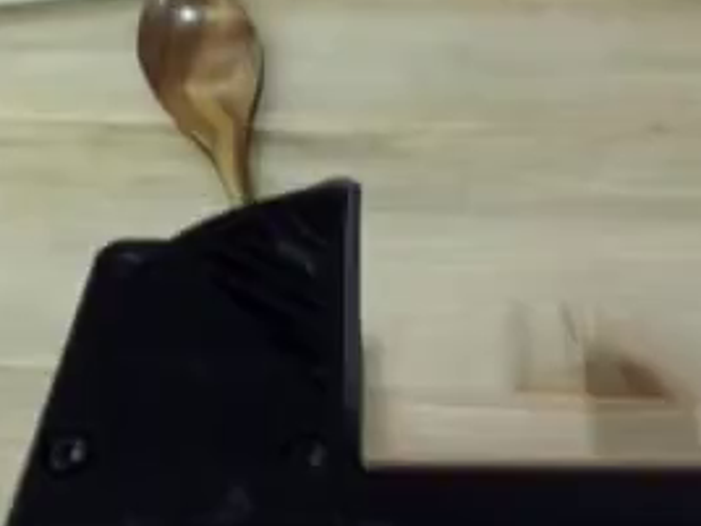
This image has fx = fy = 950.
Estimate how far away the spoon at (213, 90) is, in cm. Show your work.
True span ≈ 5.9 cm
Endpoints: (172, 114), (263, 62)
Apparent span = √((263 − 172)² + (114 − 62)²) = 105 px
Distance from the camera = focal length × true span ÷ apparent span = 950 × 5.9 ÷ 105 = 53.4 cm
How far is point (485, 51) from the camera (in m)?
0.554
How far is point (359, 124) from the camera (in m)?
0.538
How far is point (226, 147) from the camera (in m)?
0.520
